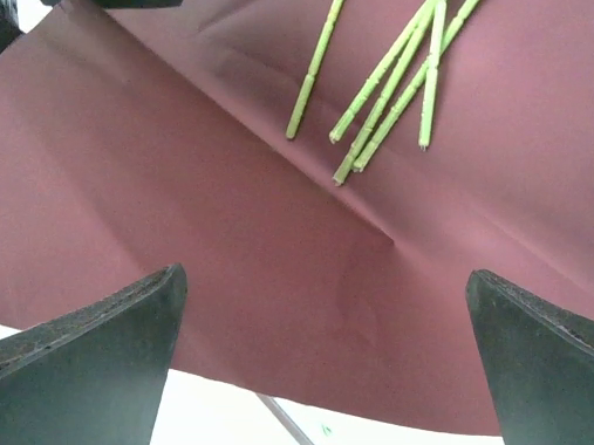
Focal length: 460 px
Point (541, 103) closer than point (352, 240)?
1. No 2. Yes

2.

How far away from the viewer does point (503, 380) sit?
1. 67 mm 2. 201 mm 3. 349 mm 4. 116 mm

4.

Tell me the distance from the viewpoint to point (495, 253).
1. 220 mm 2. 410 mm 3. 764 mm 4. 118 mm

1.

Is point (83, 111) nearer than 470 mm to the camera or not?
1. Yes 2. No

1.

